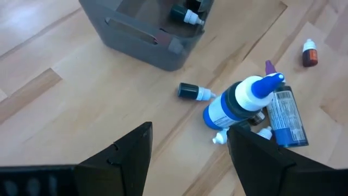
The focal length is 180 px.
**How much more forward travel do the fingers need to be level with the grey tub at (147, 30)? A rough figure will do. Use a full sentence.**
In the gripper's forward direction, the gap from the tips to the grey tub at (147, 30) measures 0.09 m.

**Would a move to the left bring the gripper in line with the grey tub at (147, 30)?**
yes

